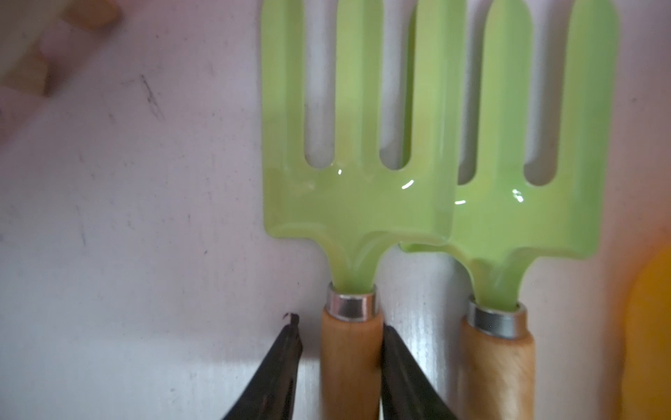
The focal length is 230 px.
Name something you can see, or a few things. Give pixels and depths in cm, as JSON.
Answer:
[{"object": "green hand rake", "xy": [358, 204], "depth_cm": 8.1}, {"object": "table", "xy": [145, 217], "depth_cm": 9.3}]

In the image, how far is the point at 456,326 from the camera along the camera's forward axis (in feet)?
0.32

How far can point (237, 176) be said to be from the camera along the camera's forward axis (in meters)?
0.09

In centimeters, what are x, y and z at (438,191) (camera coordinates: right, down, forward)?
(3.5, -0.5, 8.0)

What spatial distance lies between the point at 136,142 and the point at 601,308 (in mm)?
193

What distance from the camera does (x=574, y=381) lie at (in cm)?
9.8

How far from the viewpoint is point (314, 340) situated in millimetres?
97

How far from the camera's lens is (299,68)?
8.3 cm

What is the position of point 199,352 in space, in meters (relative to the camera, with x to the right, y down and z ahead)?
(-0.058, 0.058, 0.098)

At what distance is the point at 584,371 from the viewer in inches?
3.82

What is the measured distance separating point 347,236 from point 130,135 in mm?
90

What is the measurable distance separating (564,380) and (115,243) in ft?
0.63

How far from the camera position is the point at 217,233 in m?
0.09

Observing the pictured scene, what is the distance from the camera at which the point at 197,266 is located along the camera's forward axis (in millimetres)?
95

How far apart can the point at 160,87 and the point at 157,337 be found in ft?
0.31
